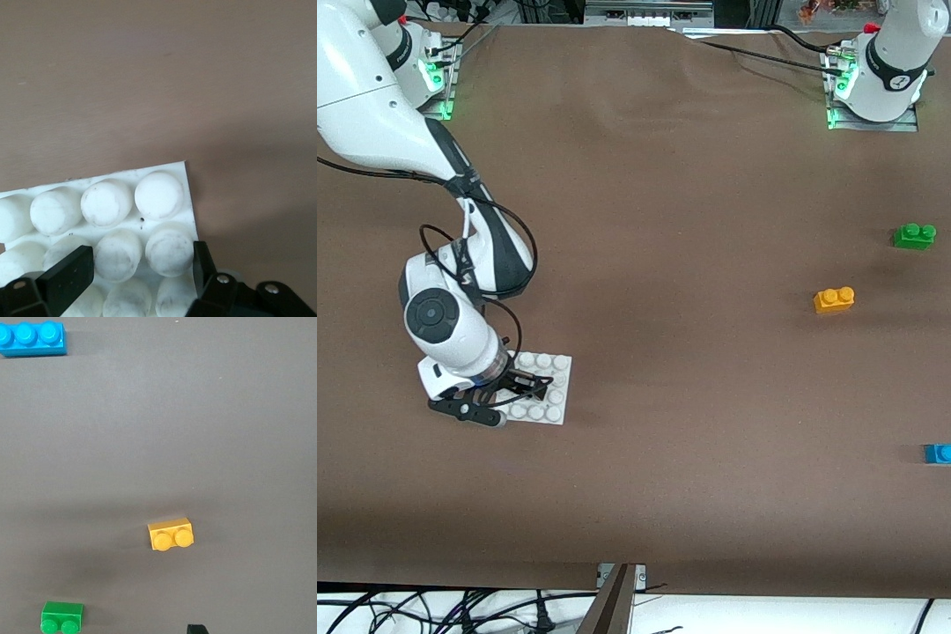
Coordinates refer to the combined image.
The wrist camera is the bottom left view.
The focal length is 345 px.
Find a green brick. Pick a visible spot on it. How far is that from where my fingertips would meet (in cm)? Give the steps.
Where the fingertips would meet: at (86, 631), depth ≈ 16.4 cm
Green brick: at (62, 618), depth ≈ 54.0 cm
Forward = object depth − fingertip depth = 54.0 − 16.4 = 37.6 cm
Right of the fingertips ≈ -6.2 cm
Down from the fingertips ≈ 12.1 cm
Total distance = √(forward² + right² + down²) = √(37.6² + (-6.2)² + 12.1²) = 40.0 cm
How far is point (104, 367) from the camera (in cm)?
50.1
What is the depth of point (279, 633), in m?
0.583
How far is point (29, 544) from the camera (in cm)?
55.6
